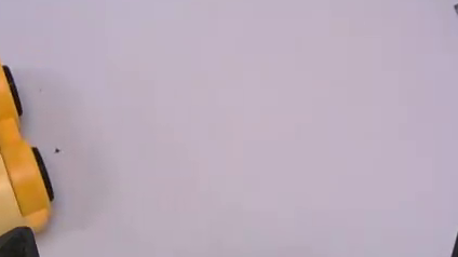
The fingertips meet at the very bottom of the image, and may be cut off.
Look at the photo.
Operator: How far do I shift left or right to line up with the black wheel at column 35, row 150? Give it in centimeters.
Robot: Around 9cm to the left.
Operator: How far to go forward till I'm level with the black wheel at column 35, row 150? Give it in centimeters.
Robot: 9cm along the approach axis.
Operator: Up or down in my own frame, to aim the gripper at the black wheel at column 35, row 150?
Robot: The gripper should go down.
